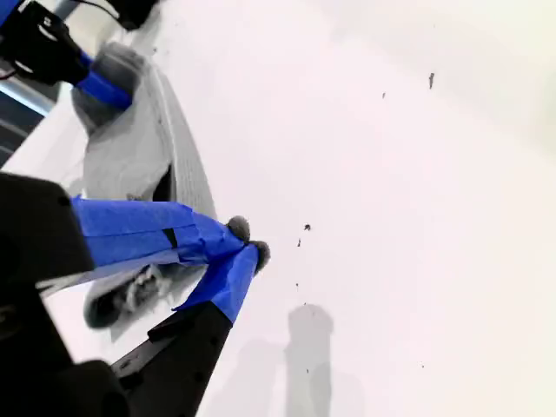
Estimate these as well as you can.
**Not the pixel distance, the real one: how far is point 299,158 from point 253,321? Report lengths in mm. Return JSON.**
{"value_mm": 82}

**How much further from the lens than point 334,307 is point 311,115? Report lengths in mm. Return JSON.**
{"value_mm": 49}

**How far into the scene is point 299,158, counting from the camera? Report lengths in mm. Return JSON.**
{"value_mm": 198}

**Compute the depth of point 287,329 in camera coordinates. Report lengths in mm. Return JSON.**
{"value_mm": 166}

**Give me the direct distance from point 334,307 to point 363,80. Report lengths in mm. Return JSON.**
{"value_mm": 112}

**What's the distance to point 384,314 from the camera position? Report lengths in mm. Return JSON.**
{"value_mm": 143}

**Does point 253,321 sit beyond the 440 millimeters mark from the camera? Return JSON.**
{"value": false}

